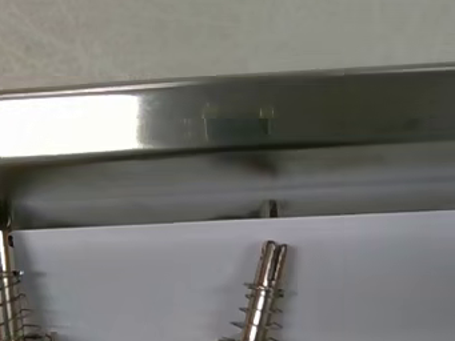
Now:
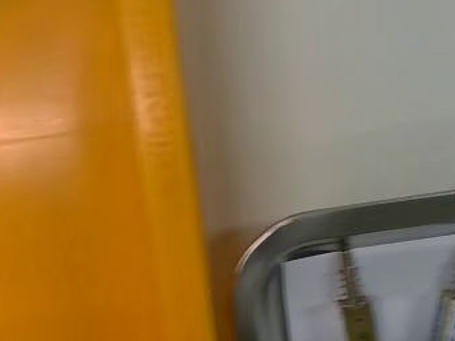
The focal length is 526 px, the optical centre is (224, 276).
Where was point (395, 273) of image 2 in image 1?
[118, 294]
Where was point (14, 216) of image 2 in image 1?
out of view
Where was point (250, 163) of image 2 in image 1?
out of view
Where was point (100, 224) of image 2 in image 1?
out of view
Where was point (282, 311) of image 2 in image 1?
out of view
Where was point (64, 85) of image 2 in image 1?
out of view
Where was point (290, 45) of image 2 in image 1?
out of view
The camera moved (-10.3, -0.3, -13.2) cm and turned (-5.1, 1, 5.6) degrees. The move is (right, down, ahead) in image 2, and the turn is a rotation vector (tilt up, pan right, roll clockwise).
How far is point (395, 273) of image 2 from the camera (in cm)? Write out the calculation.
In image 1: (118, 294)
Lens distortion: small
With the camera's turn undone = (118, 294) rotated by (5.1, -1, -5.6) degrees = (108, 258)
Disparity in x = 108 - 395 = -287 px
Pixels from centre = 108 - 224 = -116 px
Depth = (focal length * move right - pixels from centre * move ahead) / disparity = (526 * (-10.3) - (-116) * (-13.2)) / (-287) = (-5417.8 - 1531.2) / (-287) = -6949 / (-287) = 24.2 cm
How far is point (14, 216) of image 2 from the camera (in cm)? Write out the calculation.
In image 1: out of view, so can't triangulate
Depth: about 23.4 cm
